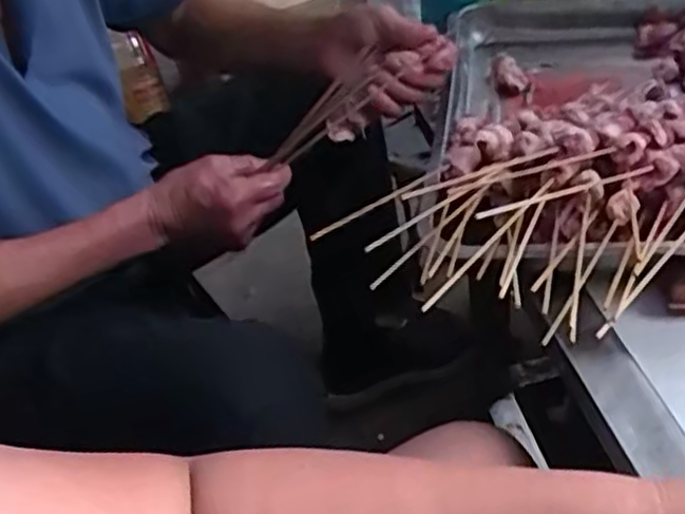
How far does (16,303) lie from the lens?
2.094 feet

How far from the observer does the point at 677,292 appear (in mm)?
468

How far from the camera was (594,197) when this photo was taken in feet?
1.636

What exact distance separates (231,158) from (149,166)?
0.120 m

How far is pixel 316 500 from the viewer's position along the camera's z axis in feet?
0.975

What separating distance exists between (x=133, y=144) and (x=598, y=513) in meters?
0.602

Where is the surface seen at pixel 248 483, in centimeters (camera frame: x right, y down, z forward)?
(-3.8, 9.3, 30.6)

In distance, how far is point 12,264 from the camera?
0.623m

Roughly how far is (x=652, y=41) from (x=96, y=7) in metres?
0.520

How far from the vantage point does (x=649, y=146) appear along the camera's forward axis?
49.6 centimetres

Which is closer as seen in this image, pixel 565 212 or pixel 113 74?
pixel 565 212

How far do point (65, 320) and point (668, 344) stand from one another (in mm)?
483

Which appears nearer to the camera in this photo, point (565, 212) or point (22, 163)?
point (565, 212)

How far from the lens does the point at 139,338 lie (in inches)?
24.82

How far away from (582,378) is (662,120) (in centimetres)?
18.8

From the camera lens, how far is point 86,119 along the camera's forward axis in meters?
0.701

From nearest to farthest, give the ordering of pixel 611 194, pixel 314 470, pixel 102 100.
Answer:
pixel 314 470 < pixel 611 194 < pixel 102 100

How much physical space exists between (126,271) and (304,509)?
1.634 ft

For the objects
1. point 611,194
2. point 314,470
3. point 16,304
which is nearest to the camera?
point 314,470

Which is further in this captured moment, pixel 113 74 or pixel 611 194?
pixel 113 74

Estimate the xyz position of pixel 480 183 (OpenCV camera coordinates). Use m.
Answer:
(0.093, -0.047, 0.509)

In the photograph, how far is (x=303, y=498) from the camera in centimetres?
29.8

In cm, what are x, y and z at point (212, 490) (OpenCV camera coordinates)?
(-5.2, 9.5, 30.3)
